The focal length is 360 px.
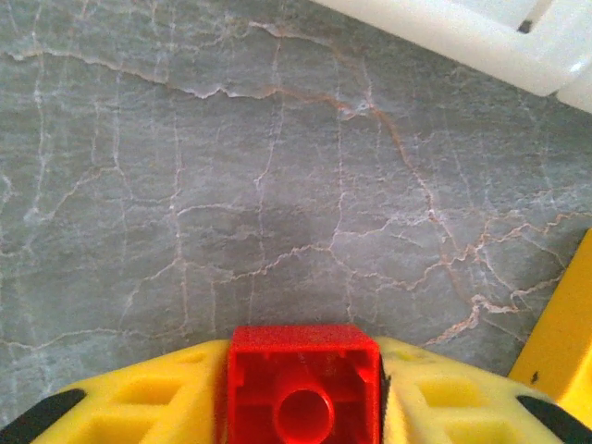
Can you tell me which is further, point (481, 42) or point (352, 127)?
point (352, 127)

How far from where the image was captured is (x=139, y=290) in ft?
0.31

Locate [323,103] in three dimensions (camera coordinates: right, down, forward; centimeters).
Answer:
(0.9, -3.4, 10.4)

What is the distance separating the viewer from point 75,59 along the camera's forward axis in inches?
3.86

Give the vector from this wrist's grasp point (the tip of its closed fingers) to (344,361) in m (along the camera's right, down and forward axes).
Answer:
(0.011, -0.003, -0.011)

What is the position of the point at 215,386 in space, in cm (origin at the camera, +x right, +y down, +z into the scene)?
(-1.7, 3.5, 7.8)

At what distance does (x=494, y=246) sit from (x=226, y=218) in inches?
3.07

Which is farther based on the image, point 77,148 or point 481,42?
point 77,148

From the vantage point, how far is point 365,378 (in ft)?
0.25

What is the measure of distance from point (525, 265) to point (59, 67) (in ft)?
0.47

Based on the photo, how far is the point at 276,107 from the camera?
10.2 centimetres

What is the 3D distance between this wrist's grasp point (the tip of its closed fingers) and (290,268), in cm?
2.3

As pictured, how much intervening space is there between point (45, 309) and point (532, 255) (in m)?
0.14

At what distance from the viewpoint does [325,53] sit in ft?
0.34

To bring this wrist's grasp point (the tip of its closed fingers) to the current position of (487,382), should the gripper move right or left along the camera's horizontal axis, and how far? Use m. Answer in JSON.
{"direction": "right", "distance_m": 0.035}

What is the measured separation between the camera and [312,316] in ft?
0.33

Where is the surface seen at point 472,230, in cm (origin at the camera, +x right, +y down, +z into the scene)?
(5.3, 0.2, 10.6)

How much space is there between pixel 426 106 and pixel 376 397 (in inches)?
3.16

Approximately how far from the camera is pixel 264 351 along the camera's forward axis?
0.08 m

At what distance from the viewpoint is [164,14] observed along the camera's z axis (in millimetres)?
101

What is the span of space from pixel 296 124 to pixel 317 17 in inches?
1.30

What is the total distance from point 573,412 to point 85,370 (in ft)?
0.39

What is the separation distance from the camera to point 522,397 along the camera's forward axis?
0.06 m
